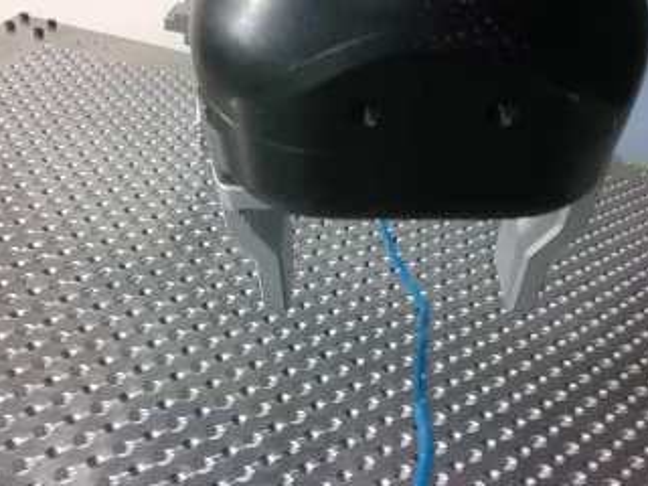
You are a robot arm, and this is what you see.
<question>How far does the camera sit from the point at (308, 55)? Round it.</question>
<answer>about 8 cm</answer>
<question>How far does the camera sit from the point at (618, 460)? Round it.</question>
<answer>about 35 cm</answer>
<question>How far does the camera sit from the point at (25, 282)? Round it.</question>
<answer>about 39 cm</answer>
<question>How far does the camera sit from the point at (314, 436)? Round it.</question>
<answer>about 33 cm</answer>
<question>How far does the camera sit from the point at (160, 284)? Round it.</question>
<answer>about 41 cm</answer>
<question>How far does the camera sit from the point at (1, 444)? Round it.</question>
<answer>about 30 cm</answer>
